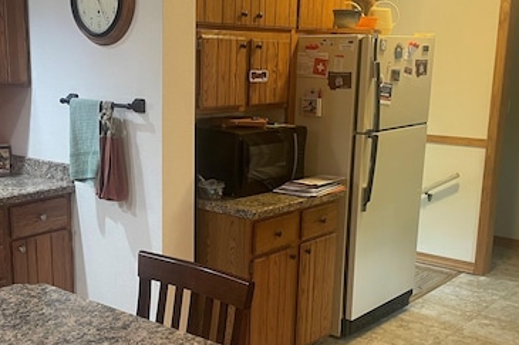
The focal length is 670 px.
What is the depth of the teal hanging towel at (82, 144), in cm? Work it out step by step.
Opposite edges: (83, 98), (83, 181)
True size ≈ 39.6 cm
Size in pixels = 181 − 98 = 83 px
Distance from the camera = focal length × true size / size in pixels = 670 × 39.6 / 83 = 319.7 cm
